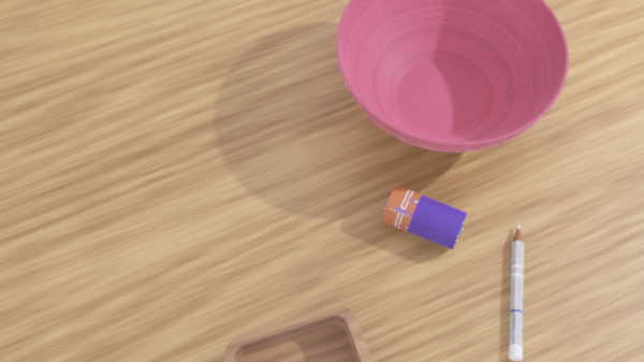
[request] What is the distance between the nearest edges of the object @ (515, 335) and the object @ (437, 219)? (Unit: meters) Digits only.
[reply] 0.034
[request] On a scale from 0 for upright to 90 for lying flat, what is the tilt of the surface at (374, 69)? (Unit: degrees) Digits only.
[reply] 45
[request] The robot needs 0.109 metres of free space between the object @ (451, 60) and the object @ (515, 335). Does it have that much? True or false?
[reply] False
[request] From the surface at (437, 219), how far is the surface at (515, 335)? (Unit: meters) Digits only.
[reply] 0.086
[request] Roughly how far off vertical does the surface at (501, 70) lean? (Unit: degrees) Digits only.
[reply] 46
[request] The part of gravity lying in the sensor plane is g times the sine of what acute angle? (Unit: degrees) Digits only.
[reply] 28
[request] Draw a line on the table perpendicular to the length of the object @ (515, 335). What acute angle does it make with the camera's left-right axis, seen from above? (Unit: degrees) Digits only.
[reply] 10
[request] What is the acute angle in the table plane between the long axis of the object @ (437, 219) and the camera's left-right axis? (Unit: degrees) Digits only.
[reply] 25
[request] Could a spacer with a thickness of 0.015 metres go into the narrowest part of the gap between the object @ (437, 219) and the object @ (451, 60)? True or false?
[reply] True
